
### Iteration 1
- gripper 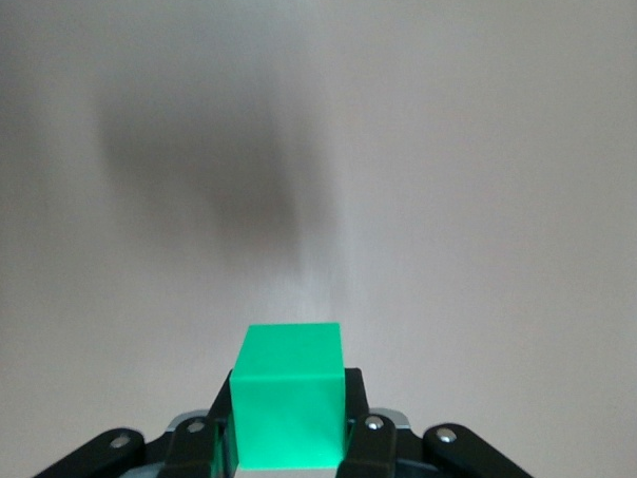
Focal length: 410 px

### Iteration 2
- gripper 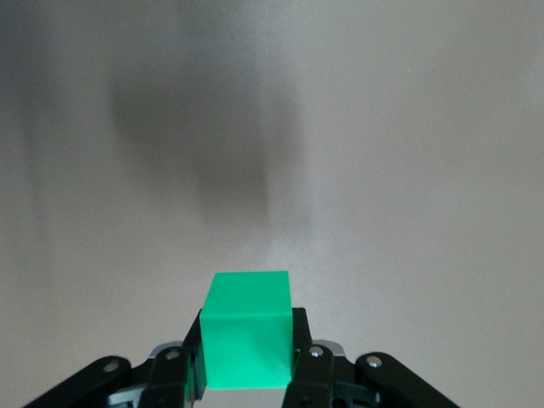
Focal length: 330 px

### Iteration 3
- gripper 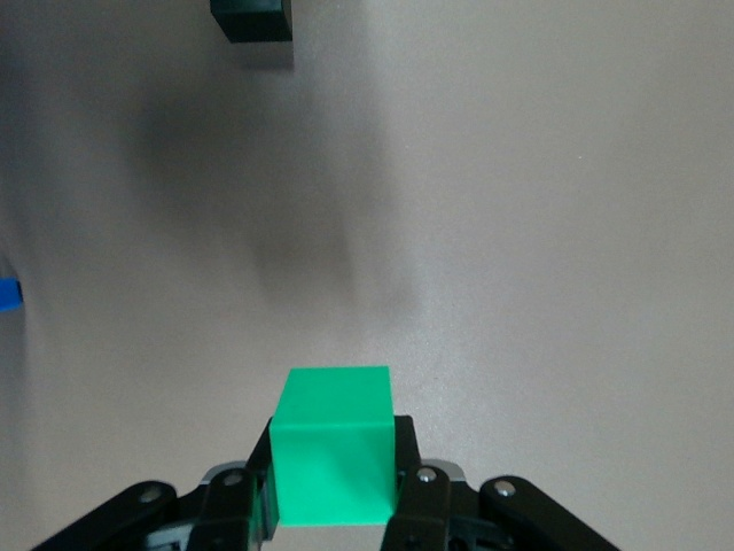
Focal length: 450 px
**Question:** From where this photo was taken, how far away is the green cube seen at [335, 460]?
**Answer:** 0.126 metres.

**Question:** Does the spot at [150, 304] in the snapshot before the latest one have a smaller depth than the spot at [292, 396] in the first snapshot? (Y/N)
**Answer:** N.

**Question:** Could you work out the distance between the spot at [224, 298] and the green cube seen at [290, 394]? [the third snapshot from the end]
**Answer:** 0.159 metres.

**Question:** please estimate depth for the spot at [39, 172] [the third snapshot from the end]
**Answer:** 0.256 metres.

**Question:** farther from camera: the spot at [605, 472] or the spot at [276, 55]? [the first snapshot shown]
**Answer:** The spot at [605, 472].

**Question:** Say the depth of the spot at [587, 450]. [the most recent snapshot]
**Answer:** 0.268 metres.

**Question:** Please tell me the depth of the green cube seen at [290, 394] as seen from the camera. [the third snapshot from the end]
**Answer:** 0.125 metres.

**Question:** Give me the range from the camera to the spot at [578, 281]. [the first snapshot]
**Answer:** 0.296 metres.

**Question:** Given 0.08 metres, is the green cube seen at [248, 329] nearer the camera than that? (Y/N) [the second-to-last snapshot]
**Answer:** N.

